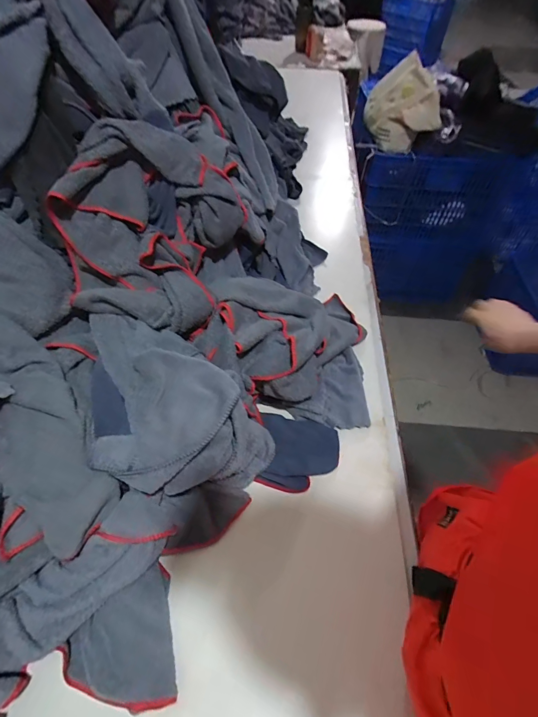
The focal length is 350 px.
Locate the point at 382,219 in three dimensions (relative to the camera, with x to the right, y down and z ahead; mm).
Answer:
(451, -554, 1398)

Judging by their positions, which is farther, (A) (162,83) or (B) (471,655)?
(A) (162,83)

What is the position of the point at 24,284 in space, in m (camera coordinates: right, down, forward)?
(-0.324, -0.099, 0.466)

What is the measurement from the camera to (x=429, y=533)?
1.531 feet

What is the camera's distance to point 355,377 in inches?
24.55

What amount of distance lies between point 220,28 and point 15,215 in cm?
175.5

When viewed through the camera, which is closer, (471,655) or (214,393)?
(471,655)

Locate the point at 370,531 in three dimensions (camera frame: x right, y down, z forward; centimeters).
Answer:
(14.0, 23.9, 48.5)

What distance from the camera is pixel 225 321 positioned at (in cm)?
54.4

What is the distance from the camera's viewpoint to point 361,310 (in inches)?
28.71

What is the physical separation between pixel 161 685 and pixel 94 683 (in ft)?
0.249

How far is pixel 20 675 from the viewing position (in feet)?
1.254

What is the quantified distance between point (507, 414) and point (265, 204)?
1.273 metres

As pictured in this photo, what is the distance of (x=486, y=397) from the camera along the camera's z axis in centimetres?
142.6

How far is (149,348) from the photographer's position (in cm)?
44.3

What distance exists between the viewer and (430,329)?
5.312 ft

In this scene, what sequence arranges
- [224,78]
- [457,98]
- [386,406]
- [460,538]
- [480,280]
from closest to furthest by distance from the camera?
[460,538] < [386,406] < [224,78] < [457,98] < [480,280]

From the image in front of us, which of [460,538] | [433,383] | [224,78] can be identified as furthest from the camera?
[433,383]

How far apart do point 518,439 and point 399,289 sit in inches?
31.50

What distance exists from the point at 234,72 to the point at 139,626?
101.0cm

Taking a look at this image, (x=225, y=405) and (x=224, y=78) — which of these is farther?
(x=224, y=78)

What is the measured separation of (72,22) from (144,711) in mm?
829

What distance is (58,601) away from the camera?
39.6 centimetres
